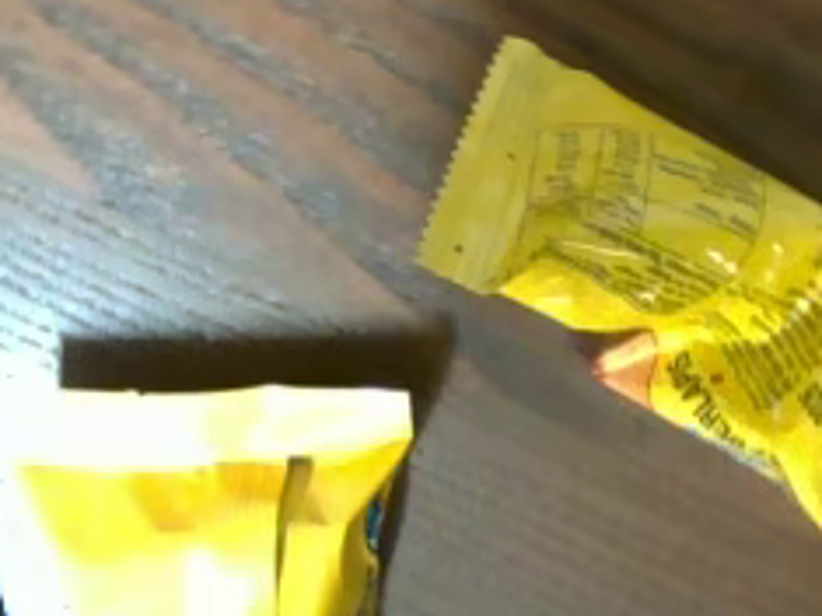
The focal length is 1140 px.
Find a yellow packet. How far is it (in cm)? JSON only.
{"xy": [603, 218], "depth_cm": 16.5}
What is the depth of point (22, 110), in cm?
19.1
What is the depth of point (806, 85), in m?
0.20
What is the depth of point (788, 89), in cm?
20.2
